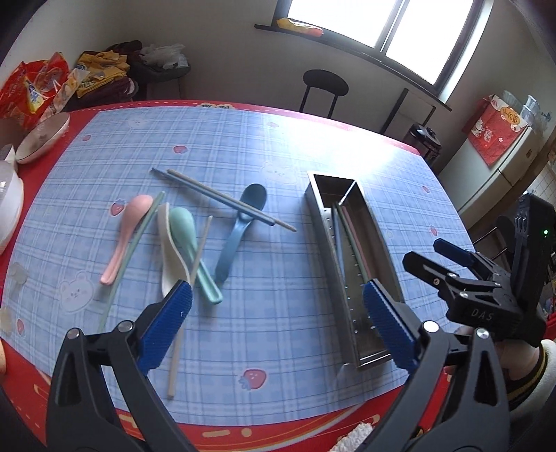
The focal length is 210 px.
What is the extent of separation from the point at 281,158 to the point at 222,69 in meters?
0.960

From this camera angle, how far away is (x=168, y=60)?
66.7cm

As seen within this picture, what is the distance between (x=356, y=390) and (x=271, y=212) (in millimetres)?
276

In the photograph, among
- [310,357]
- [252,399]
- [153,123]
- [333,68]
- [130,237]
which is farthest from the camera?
[333,68]

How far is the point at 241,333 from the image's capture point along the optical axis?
21.1 cm

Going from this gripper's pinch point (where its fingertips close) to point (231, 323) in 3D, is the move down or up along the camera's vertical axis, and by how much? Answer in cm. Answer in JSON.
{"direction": "down", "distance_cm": 7.7}

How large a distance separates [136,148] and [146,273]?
0.843ft

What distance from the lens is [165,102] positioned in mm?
446

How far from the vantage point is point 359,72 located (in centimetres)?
100.6

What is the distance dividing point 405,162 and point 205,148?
1.830 feet

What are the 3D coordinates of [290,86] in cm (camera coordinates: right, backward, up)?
(7.2, -107.9, 80.6)

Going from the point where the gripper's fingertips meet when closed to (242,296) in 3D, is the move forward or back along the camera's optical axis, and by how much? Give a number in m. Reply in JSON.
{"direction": "forward", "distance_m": 0.106}

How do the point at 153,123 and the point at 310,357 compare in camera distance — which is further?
the point at 153,123

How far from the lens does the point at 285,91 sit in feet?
3.636

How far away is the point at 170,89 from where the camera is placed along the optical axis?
91.0 centimetres

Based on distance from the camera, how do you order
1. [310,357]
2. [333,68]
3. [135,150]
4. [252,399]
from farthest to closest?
[333,68]
[135,150]
[310,357]
[252,399]

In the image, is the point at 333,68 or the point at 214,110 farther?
the point at 333,68

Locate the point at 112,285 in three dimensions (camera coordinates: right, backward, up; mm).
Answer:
(-202, -194, -76)

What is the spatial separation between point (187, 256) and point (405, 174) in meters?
0.557

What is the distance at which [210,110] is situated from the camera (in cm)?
45.4

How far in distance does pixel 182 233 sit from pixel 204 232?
0.029 metres

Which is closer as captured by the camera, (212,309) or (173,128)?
(212,309)

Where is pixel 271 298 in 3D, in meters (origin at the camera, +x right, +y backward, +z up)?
(-0.008, -0.244, -0.089)

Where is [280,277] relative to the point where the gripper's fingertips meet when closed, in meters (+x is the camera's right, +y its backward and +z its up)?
(0.004, -0.131, -0.033)

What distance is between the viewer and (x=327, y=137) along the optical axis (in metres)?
0.497

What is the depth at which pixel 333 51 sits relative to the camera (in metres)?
0.899

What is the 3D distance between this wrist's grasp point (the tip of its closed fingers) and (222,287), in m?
0.131
